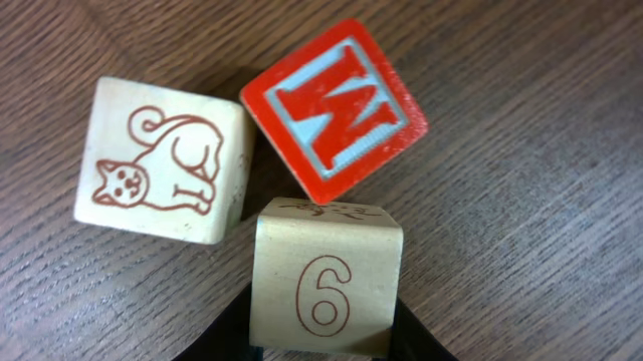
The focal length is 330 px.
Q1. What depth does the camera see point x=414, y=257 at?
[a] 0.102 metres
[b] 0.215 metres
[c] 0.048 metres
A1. [a] 0.102 metres

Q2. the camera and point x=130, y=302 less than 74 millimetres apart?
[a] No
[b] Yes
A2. [a] No

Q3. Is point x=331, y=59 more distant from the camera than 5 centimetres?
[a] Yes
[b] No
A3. [a] Yes

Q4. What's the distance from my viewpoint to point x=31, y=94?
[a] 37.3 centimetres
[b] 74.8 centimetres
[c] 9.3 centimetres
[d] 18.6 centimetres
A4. [c] 9.3 centimetres

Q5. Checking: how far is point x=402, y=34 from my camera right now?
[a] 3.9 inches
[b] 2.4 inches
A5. [a] 3.9 inches

